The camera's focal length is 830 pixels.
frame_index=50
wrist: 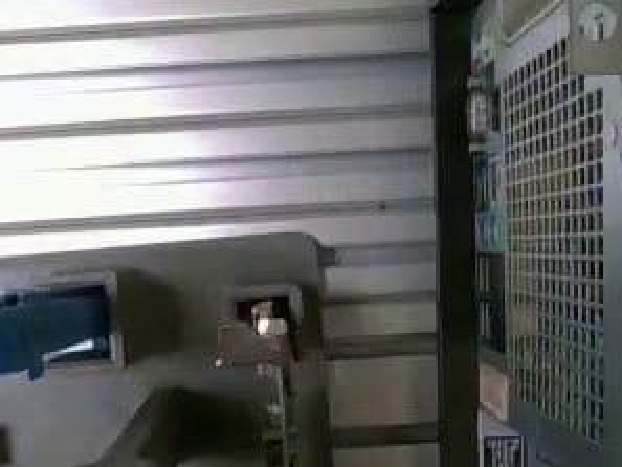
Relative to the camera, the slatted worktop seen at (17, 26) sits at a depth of 34.4 centimetres.
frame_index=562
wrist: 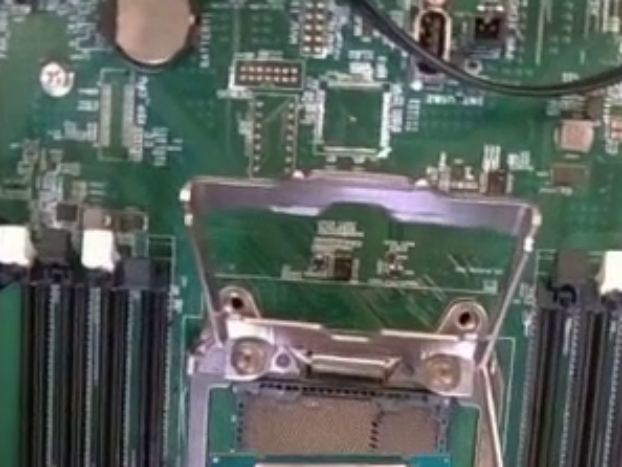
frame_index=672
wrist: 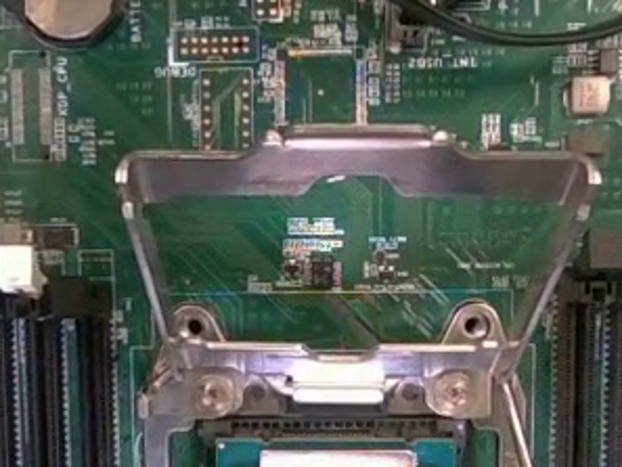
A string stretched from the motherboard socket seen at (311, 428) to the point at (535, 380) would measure 4.6 centimetres.
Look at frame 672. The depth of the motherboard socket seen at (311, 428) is 15.9 centimetres.
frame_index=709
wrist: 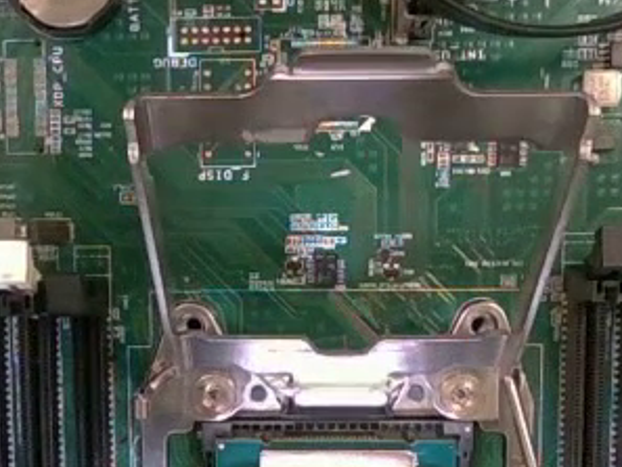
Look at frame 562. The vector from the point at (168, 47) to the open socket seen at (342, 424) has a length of 9.9 centimetres.
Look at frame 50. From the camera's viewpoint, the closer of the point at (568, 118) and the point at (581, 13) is the point at (581, 13).
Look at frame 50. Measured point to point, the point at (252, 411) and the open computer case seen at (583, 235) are 16.4 centimetres apart.
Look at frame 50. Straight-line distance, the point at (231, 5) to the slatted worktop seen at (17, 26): 8.8 centimetres.
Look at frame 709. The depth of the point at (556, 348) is 16.1 centimetres.
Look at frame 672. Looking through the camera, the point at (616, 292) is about 15.5 centimetres away.
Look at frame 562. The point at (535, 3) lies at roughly 19.9 centimetres from the camera.
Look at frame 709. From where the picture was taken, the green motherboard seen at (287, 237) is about 16.1 centimetres away.
